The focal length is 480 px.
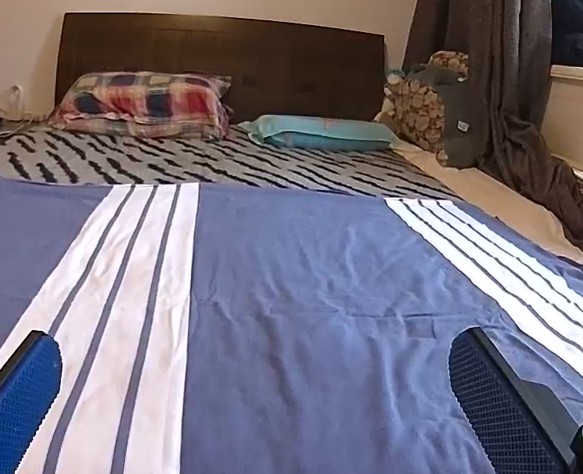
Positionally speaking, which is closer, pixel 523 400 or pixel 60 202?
pixel 523 400

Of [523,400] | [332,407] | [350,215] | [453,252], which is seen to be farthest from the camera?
[350,215]

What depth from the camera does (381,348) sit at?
0.527 meters

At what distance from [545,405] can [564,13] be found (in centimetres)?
164.5

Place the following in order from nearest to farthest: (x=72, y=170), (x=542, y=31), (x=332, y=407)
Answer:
(x=332, y=407) < (x=72, y=170) < (x=542, y=31)

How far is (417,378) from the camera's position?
47.7cm

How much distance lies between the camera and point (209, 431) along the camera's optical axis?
0.371 m

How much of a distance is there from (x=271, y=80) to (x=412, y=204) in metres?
1.108

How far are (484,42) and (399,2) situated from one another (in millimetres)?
672

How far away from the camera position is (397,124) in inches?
78.59

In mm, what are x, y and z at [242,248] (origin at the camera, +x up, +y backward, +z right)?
(-18, -770, -79)

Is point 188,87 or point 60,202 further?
point 188,87

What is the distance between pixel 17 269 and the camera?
1.962ft

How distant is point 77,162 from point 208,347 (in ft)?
3.236

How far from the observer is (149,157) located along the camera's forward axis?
137.6cm

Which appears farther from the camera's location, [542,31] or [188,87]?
[188,87]

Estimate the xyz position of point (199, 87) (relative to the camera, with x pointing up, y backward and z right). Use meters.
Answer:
(0.548, -1.685, -0.335)

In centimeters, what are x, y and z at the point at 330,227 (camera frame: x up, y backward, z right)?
(1.9, -92.7, 7.5)

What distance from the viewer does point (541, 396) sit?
0.086 m

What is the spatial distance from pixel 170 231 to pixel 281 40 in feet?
4.767

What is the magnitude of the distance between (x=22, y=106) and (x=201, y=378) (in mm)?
2053

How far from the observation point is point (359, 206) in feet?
3.562

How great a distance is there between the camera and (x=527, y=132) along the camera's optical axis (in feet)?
4.600
